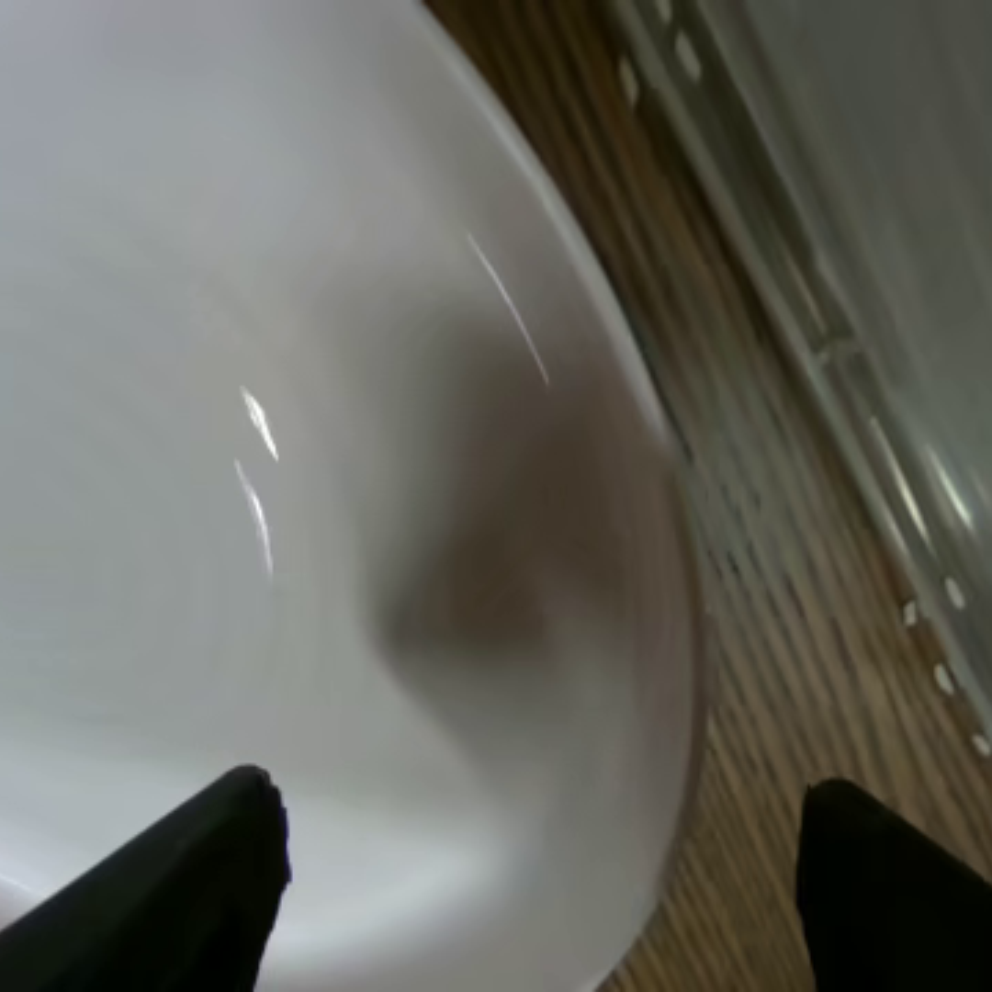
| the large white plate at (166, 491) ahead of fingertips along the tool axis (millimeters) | 66 |
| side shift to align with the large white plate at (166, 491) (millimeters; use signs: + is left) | +64 |
